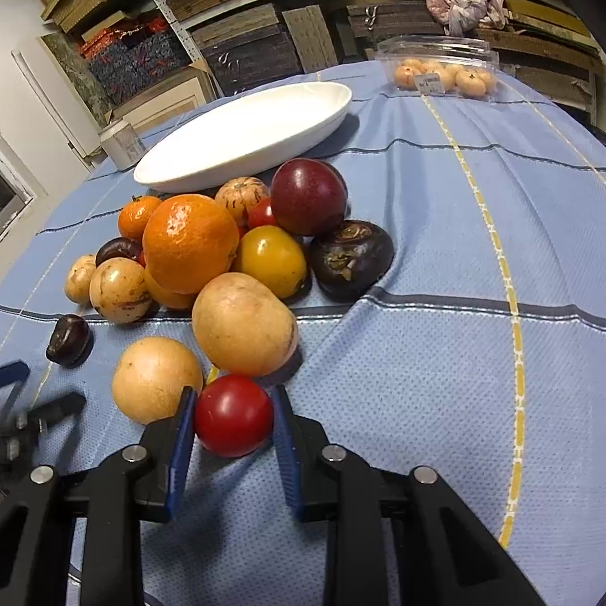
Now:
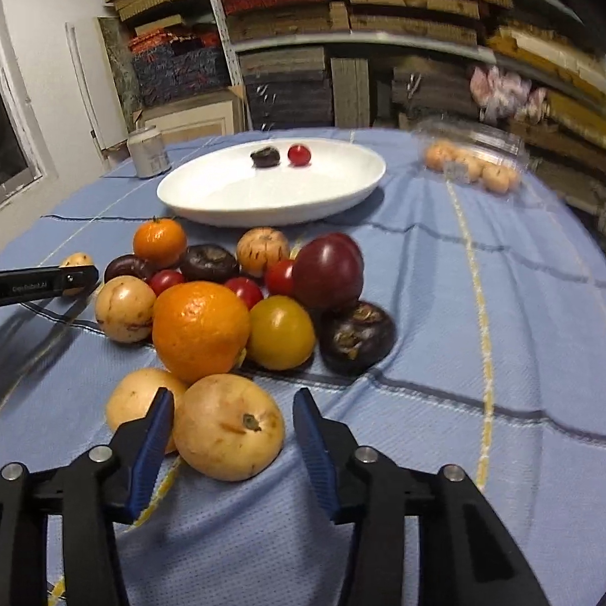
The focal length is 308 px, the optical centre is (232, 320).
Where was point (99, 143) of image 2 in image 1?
[79, 151]
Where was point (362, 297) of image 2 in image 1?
[350, 218]
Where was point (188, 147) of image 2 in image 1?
[163, 129]
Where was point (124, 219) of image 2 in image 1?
[112, 212]
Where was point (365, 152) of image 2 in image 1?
[330, 85]
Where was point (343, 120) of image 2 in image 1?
[312, 67]
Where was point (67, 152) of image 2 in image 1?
[50, 169]
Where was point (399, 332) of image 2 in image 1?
[397, 245]
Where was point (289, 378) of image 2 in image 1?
hidden
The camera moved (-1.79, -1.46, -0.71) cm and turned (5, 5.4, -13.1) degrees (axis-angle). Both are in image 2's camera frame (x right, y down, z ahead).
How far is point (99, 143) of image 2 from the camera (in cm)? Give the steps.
Same point in image 1: (79, 151)
Lens distortion: too large to triangulate
Depth by eye: about 130.4 cm
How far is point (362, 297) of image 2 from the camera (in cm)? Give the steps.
Same point in image 1: (350, 218)
Lens distortion: too large to triangulate
Depth by eye: about 19.1 cm
